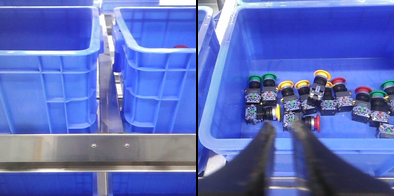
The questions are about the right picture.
end effector advance needed to reach the red button at [317, 123] (meters): 0.261
the yellow button at [278, 113] ahead of fingertips along the gripper's axis (meters): 0.281
the red button at [317, 123] lateral side vs the fingertips: right
the yellow button at [278, 113] offset left or right of the jaws (meters; use signs: + is right): -0.004
